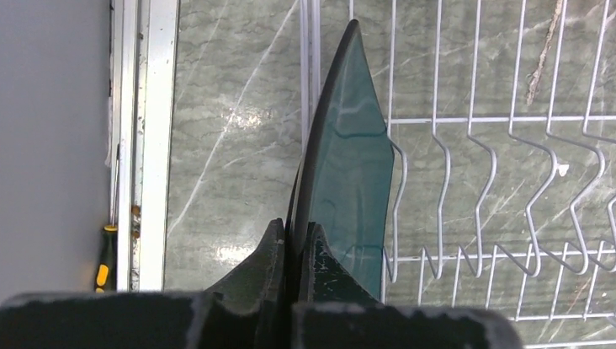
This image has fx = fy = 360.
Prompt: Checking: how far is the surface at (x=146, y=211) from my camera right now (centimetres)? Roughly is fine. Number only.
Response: 30

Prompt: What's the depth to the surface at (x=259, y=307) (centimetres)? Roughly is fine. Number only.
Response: 7

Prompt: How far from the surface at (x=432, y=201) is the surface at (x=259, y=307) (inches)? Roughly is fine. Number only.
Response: 10

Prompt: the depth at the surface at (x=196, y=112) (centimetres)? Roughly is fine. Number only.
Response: 28

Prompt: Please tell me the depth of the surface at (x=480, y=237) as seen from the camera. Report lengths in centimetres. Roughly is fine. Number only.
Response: 31

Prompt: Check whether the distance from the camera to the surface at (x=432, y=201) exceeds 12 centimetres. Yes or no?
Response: yes

